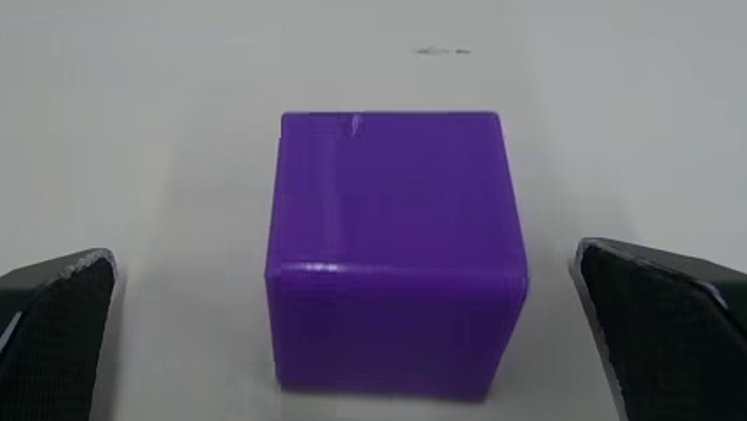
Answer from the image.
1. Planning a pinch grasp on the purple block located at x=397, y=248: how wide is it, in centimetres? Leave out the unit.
3.0
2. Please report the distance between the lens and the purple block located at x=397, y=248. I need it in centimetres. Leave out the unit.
8.0
